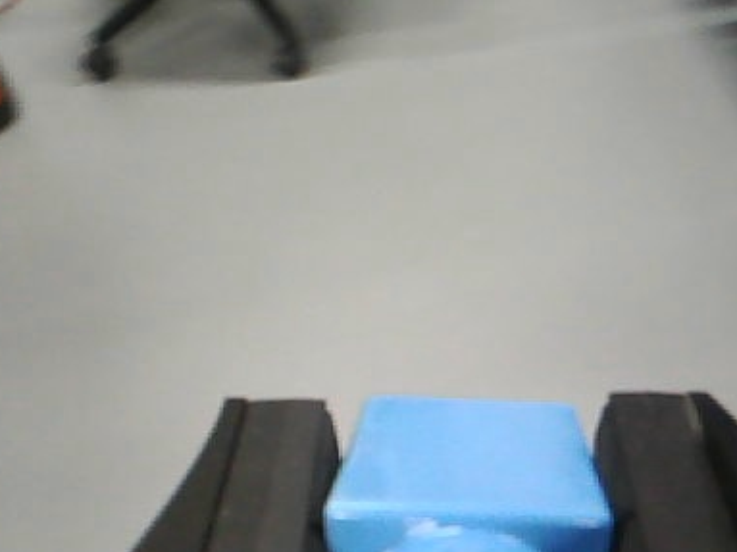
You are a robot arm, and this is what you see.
[request] Say the depth of the spot at pixel [732, 177]. Roughly is fine. Say it as you would aloud.
[reply] five feet
[request] What depth would a depth sensor at the camera report for the spot at pixel [93, 447]? Roughly is fine. Say it as you would aloud.
[reply] five feet
[request] The blue block at pixel [464, 481] and the spot at pixel [52, 439]: which one is nearer to the camera?
[reply] the blue block at pixel [464, 481]
[request] Which has the lower depth value, the spot at pixel [156, 31] or the spot at pixel [297, 335]?
[reply] the spot at pixel [297, 335]
[request] What's the spatial distance between the blue block at pixel [464, 481] and the spot at pixel [52, 439]? Roughly is fine. Say it as you would aloud.
[reply] five feet
[request] From the camera, how far is the spot at pixel [56, 75]? Roughly is fine. Say it as you would aloud.
[reply] six feet
[request] From where this photo was taken, how far away is the spot at pixel [684, 39]? Roughly is fine. Say it as you would aloud.
[reply] six feet
